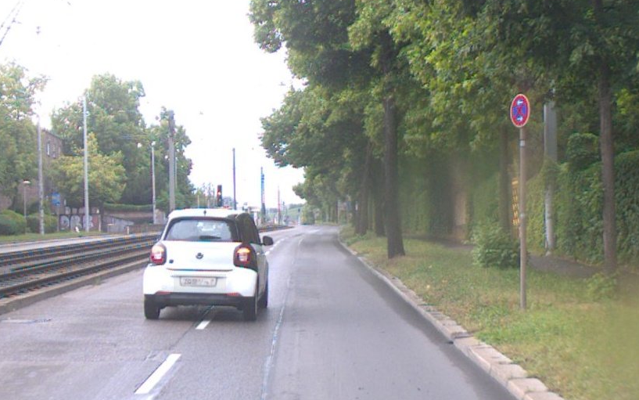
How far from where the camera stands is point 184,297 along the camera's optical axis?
17.1 meters

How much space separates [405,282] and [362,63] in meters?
10.8

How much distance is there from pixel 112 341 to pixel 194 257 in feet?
7.24

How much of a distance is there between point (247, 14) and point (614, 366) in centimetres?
2506

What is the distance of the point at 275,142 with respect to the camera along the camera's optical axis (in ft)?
219

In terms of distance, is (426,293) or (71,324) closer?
(71,324)

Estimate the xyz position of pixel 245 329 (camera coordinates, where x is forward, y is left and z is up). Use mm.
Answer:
(17084, 1005, -1664)

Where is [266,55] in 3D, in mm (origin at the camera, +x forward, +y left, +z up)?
(35932, 1505, 3909)

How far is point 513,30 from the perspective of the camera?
1766 centimetres

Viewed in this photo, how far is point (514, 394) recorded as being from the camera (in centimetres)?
1086

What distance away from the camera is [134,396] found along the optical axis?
10.7 meters

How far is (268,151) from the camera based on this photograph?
67247 millimetres

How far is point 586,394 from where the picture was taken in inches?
385

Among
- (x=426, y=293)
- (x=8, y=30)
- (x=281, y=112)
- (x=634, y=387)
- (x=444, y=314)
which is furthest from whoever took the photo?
(x=281, y=112)

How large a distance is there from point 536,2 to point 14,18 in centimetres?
1796

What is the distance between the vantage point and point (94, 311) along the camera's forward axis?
64.2 ft

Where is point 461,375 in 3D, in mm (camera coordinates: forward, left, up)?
(12047, -1357, -1597)

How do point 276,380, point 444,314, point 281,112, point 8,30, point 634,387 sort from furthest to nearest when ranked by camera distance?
point 281,112 > point 8,30 > point 444,314 > point 276,380 > point 634,387

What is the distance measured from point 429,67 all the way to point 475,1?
8326mm

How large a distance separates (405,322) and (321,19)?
16.9 meters

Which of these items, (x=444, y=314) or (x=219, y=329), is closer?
(x=219, y=329)

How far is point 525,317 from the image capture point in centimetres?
1443

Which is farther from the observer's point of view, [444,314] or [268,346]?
[444,314]
